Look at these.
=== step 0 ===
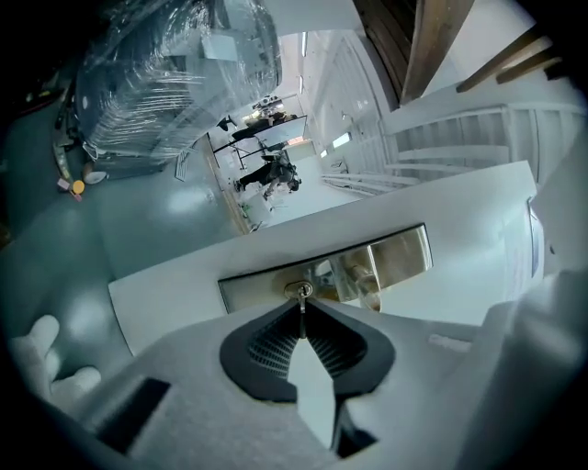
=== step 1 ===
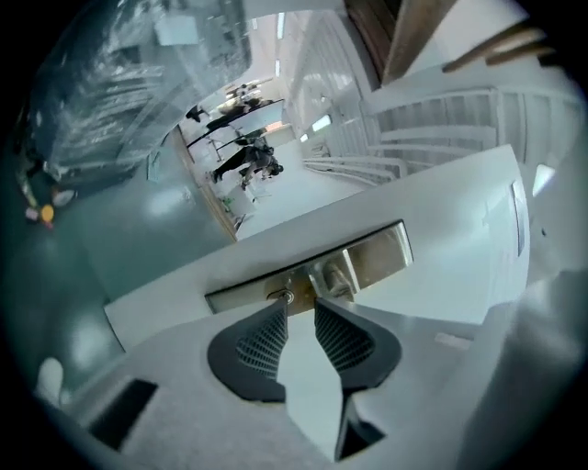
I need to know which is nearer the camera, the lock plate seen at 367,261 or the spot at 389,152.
The lock plate seen at 367,261
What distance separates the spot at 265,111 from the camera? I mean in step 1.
About 70.0 inches
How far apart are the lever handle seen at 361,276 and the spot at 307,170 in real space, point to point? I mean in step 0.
About 199.7 inches
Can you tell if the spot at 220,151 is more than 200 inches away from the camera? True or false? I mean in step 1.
False
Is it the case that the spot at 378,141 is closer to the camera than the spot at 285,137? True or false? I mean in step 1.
True
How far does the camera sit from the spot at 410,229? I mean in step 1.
About 5.8 inches
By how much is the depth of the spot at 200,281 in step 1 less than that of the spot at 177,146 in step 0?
16.2 inches
